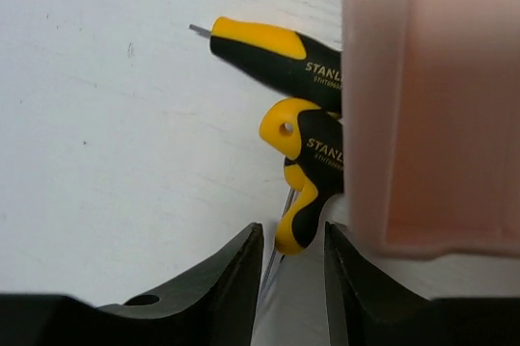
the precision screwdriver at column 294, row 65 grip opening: 0.020m.
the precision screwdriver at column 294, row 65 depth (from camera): 0.129m.
